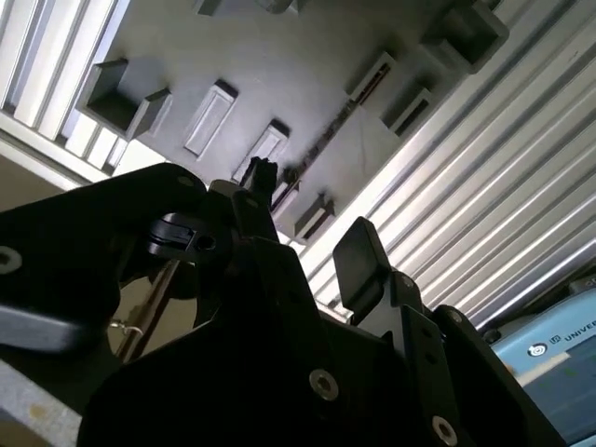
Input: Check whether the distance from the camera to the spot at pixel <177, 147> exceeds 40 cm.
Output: Nope
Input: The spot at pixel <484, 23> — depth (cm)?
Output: 21.3 cm
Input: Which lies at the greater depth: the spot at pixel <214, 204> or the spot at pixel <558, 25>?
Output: The spot at pixel <558, 25>
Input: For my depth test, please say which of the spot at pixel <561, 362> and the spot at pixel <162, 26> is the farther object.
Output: The spot at pixel <561, 362>
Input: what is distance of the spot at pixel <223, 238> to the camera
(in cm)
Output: 10.1 cm
